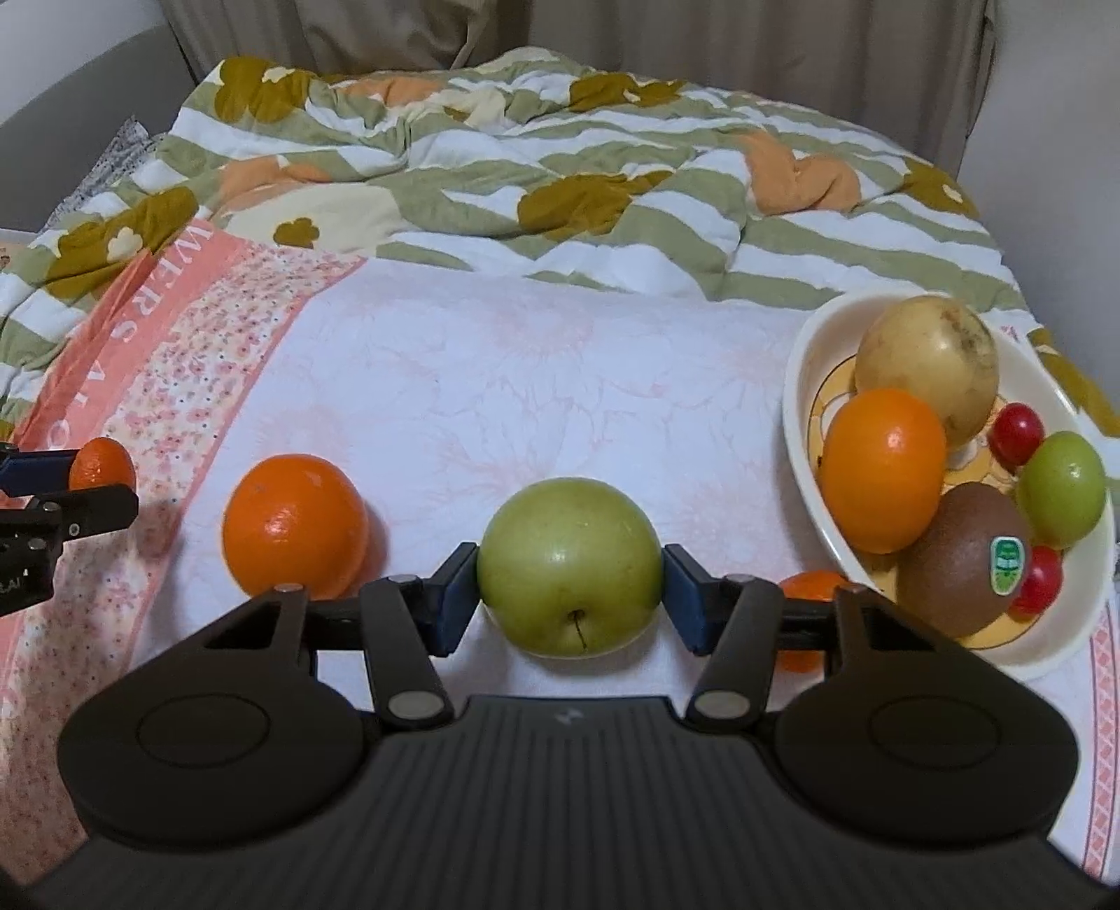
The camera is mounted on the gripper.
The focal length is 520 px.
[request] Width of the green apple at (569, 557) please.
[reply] approximately 4.7 cm
